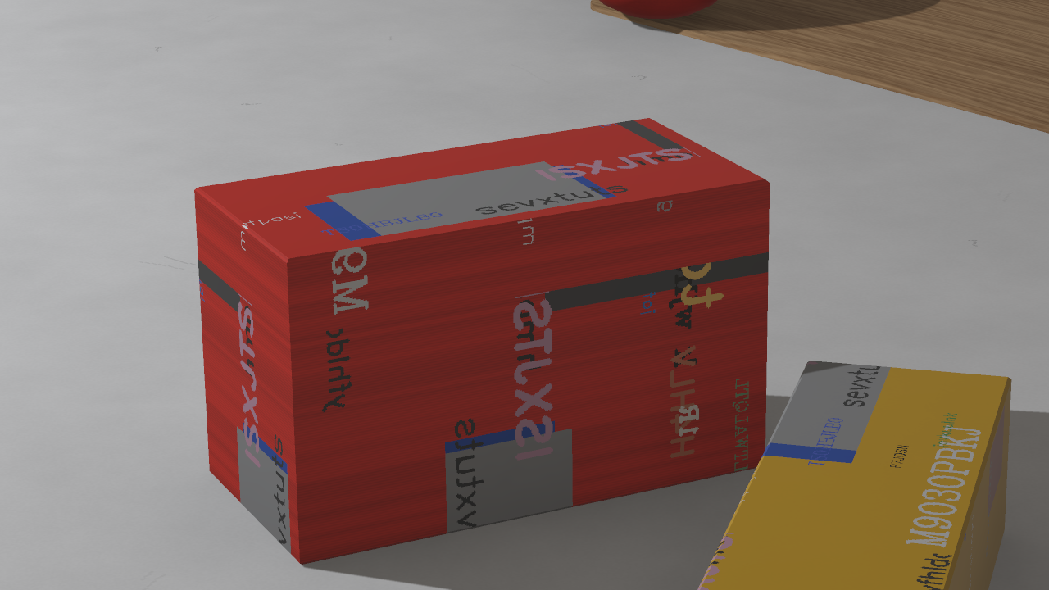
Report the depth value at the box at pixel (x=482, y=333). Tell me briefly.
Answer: Approximately 67.2 centimetres.
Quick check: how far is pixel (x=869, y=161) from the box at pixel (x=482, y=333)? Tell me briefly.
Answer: That's roughly 31.3 centimetres.
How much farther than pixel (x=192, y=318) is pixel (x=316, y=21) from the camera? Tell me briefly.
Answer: Estimated 31.0 centimetres.
